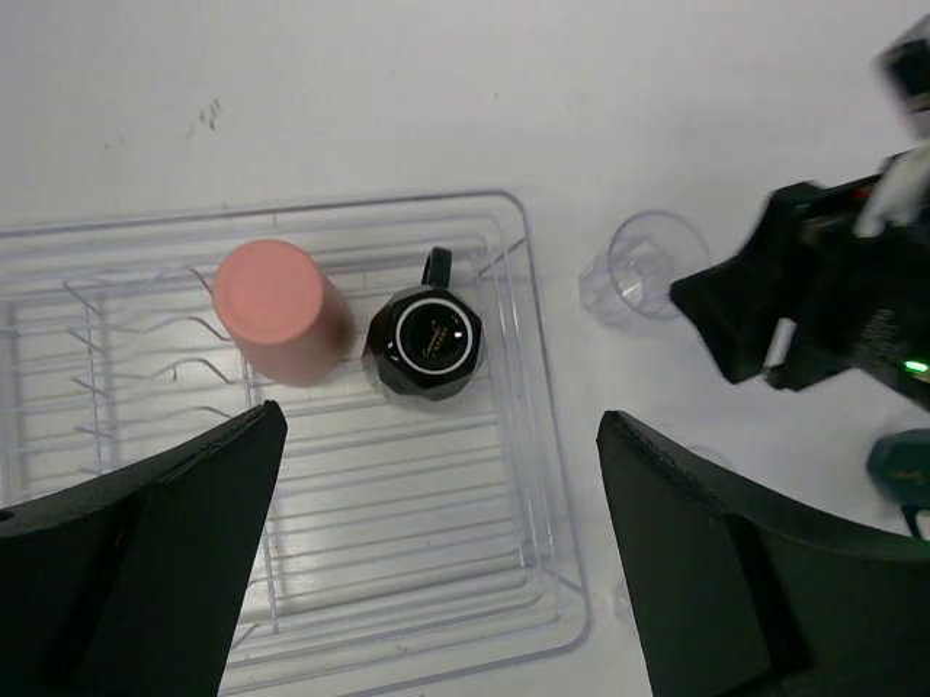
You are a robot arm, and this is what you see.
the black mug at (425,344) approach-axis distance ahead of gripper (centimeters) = 14
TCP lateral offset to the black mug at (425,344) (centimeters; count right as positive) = -2
